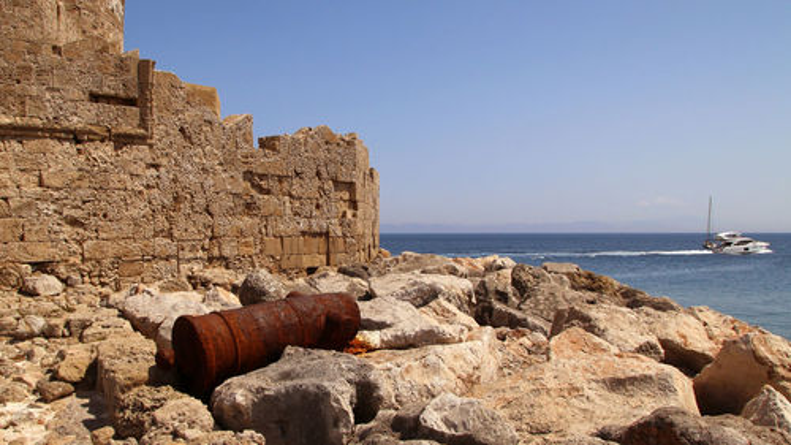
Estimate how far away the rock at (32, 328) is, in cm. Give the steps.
Edges: (12, 331), (46, 328)
Real size: about 33.2 cm
Apparent size = sqrt((46 - 12)^2 + (331 - 328)^2) = 34 px
Focal length: about 600 px
Depth = focal length * real size / apparent size = 600 * 33.2 / 34 = 585.9 cm
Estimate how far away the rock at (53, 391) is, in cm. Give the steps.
Edges: (36, 390), (74, 391)
Real size: about 29.2 cm
Apparent size = sqrt((74 - 36)^2 + (391 - 390)^2) = 38 px
Depth = focal length * real size / apparent size = 600 * 29.2 / 38 = 461.1 cm
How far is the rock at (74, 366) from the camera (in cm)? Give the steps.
Edges: (55, 364), (92, 364)
Real size: about 30.6 cm
Apparent size = 92 - 55 = 37 px
Depth = focal length * real size / apparent size = 600 * 30.6 / 37 = 496.2 cm
